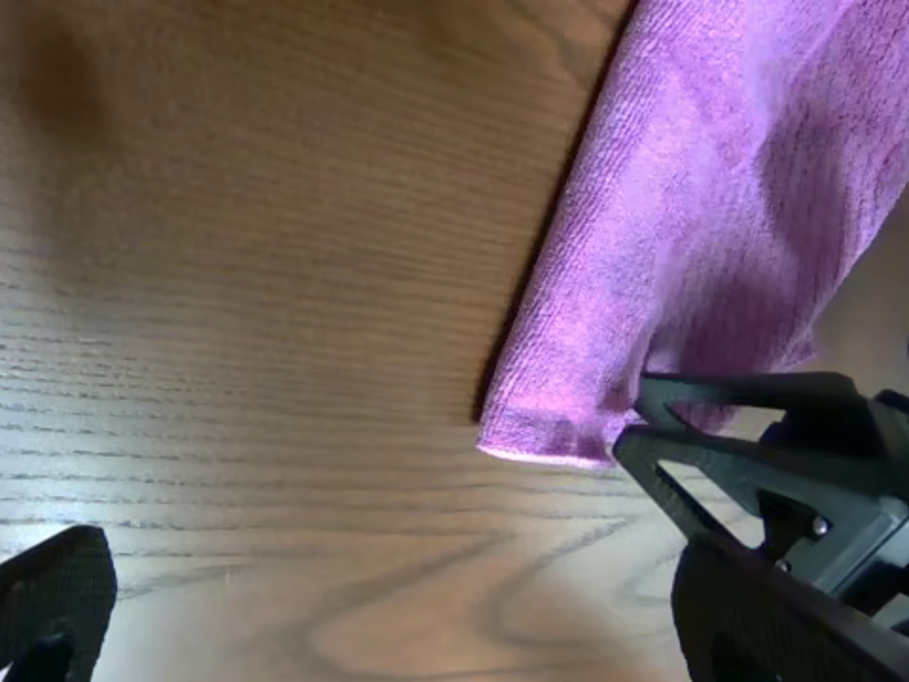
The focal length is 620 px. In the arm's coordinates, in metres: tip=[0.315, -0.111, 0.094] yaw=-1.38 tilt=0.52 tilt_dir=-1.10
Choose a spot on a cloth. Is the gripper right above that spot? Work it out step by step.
Cloth: pixel (747, 158)
Where the gripper would land: (215, 357)
Error right in the picture: about 0.223 m
Error up in the picture: about 0.057 m
Picture right, in the arm's axes = (cos(yaw), sin(yaw)) = (cos(-1.38), sin(-1.38)) = (0.190, -0.982)
Picture up, in the arm's axes = (-sin(yaw), cos(yaw)) = (0.982, 0.190)
Move = error right * picture right + error up * picture up = 0.223 * (0.190, -0.982) + 0.057 * (0.982, 0.190) = (0.098, -0.208) m
Goal = tip + move = (0.315, -0.111) + (0.098, -0.208) = (0.413, -0.319) m
Length of the move = sqrt(0.098^2 + (-0.208)^2) = 0.230 m
Lined up (within 0.02 m)? 0.230 >= 0.02, so no
